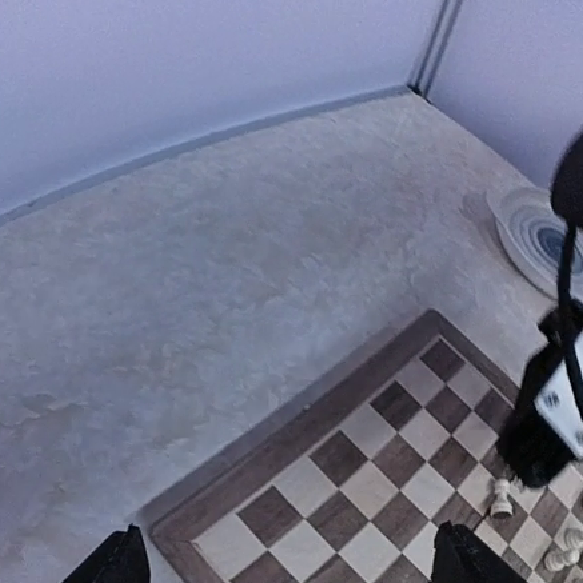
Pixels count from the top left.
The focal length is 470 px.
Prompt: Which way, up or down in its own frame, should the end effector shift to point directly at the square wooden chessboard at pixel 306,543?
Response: Go down.

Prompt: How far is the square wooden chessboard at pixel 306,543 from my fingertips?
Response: Estimated at 19.6 cm.

